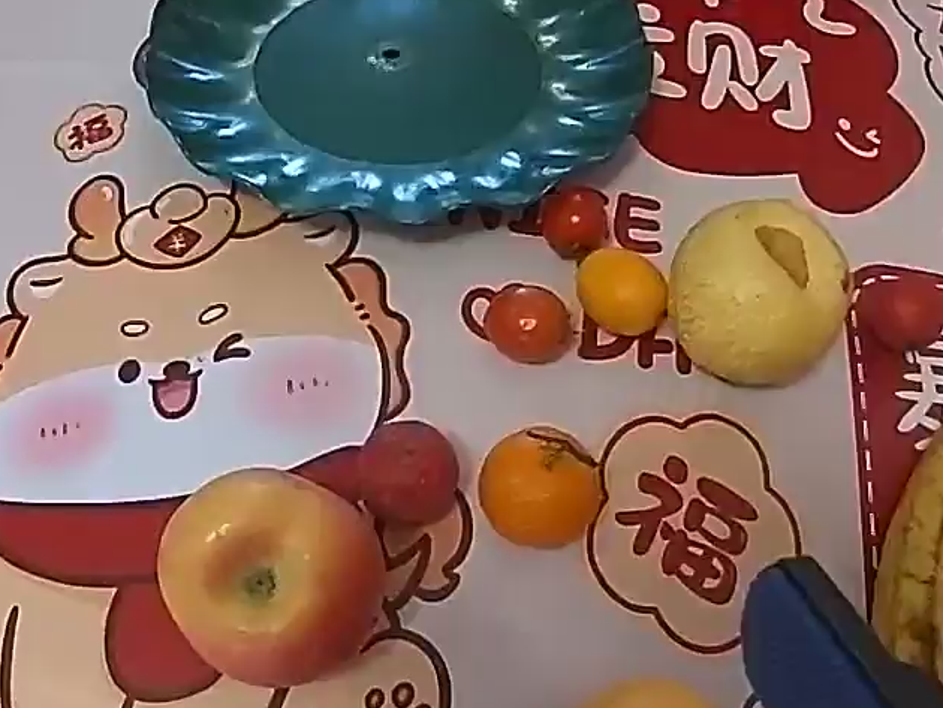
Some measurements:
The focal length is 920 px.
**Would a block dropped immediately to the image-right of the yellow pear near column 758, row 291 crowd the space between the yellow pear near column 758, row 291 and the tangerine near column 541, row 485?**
no

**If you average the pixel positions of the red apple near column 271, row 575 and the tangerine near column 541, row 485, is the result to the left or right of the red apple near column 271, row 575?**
right

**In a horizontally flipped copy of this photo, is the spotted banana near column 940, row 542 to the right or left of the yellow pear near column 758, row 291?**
left

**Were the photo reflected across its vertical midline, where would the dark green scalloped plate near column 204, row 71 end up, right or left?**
right

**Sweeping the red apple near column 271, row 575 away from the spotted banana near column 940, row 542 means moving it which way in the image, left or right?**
left

